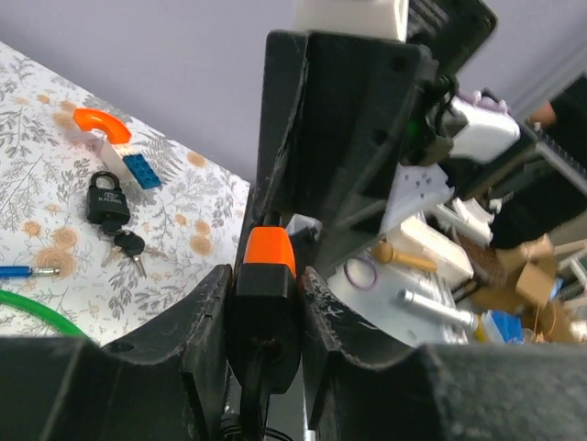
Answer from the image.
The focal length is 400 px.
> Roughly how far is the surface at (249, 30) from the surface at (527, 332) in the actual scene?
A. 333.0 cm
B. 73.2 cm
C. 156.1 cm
A. 333.0 cm
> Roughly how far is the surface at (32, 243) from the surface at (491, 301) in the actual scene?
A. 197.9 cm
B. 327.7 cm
B. 327.7 cm
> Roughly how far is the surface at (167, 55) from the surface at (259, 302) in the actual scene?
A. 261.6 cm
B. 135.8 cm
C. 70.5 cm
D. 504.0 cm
C. 70.5 cm
